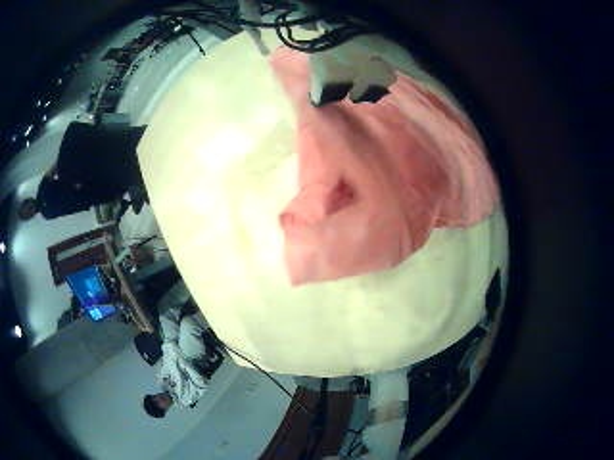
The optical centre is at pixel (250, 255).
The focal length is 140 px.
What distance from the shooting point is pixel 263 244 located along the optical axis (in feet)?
0.681

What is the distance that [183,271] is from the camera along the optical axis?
13.68 inches

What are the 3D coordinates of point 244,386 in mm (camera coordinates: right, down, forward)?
(-79, 1661, 1402)

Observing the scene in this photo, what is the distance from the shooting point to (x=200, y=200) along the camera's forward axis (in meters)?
0.239

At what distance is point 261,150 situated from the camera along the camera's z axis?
16.1cm

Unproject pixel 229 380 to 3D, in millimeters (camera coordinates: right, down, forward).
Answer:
(-297, 1730, 1558)

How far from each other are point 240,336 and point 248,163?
357 mm

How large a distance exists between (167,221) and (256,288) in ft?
0.856

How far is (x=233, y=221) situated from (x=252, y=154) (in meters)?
0.102

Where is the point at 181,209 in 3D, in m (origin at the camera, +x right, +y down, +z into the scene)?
(-0.145, -0.095, 0.273)

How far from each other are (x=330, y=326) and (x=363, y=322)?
0.171 ft

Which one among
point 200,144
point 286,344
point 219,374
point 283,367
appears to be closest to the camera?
point 200,144

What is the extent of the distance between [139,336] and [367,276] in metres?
1.855

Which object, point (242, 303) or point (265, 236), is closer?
point (265, 236)

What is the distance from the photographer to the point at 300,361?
0.842 feet

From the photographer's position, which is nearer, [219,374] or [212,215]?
[212,215]

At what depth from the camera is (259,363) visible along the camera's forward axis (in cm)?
33.1

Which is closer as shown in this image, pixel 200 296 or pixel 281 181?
pixel 281 181

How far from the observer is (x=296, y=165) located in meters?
0.147

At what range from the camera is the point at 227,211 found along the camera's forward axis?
0.719 feet

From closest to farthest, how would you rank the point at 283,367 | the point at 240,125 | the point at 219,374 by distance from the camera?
the point at 240,125 → the point at 283,367 → the point at 219,374

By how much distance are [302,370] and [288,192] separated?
37.1cm

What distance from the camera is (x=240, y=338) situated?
1.069 ft
